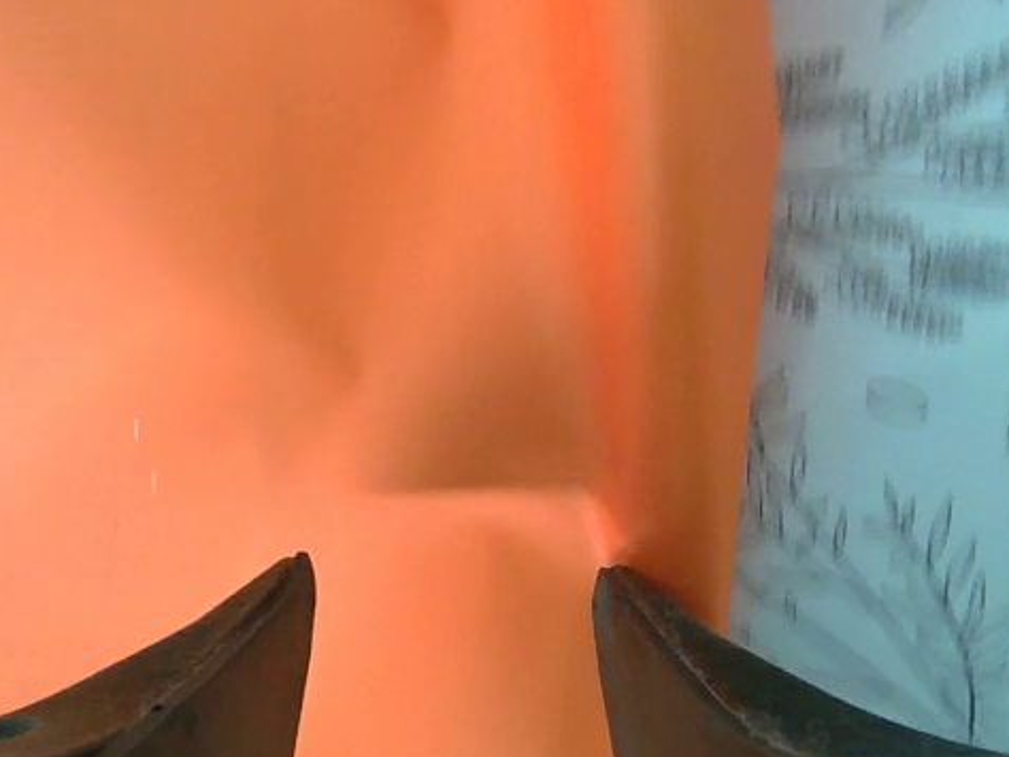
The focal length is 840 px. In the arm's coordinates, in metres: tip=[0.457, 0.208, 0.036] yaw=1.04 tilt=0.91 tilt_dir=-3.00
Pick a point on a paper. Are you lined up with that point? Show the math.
Paper: pixel (203, 286)
Going straight down, the gripper lands at: (495, 563)
Gap right in the image ≈ -0.052 m
Gap up in the image ≈ 0.052 m
Image right, in the arm's axes = (cos(yaw), sin(yaw)) = (cos(1.04), sin(1.04)) = (0.506, 0.862)
Image up, in the arm's axes = (-sin(yaw), cos(yaw)) = (-0.862, 0.506)
Move = gap right * image right + gap up * image up = -0.052 * (0.506, 0.862) + 0.052 * (-0.862, 0.506) = (-0.071, -0.019) m
Target = tip + move = (0.457, 0.208) + (-0.071, -0.019) = (0.386, 0.189) m
Distance to move = sqrt((-0.071)^2 + (-0.019)^2) = 0.073 m
Lined up (within 0.02 m)? 0.073 >= 0.02, so no
